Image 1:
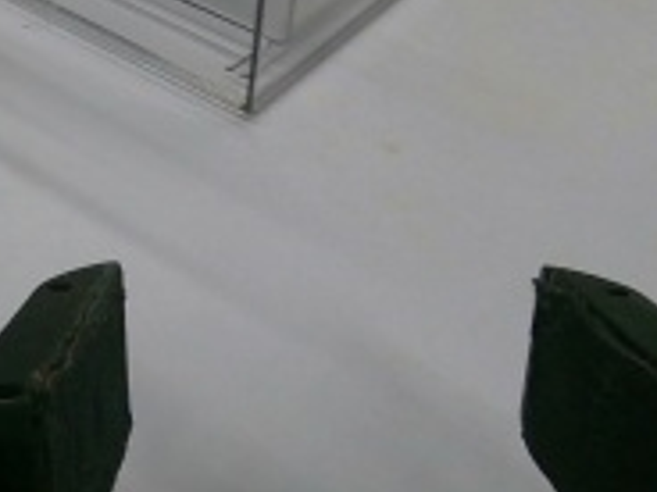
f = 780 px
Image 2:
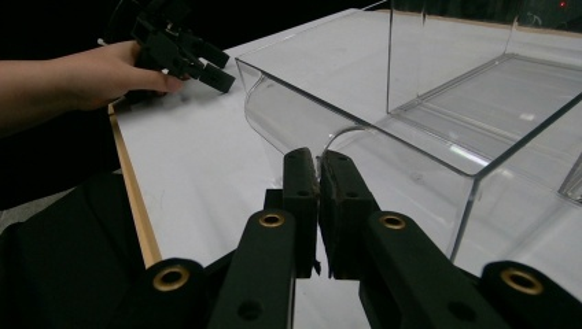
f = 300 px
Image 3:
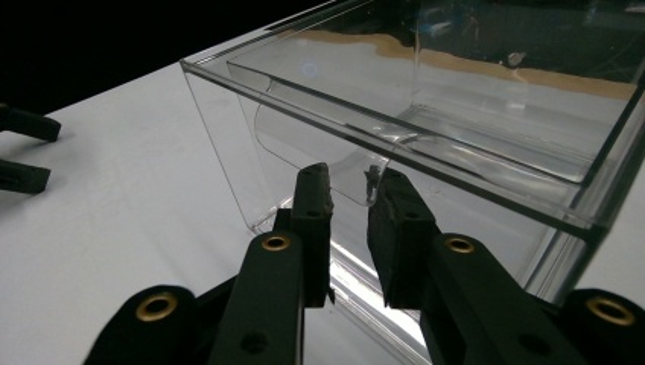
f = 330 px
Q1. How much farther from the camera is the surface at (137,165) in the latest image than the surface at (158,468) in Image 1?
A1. 6.3 in

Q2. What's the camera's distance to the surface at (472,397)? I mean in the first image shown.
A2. Approximately 6.3 in

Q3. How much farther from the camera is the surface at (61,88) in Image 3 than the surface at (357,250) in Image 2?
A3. 18.6 in

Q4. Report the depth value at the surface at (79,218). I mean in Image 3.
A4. Approximately 9.9 in

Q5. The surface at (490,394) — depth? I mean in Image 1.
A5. Approximately 6.4 in

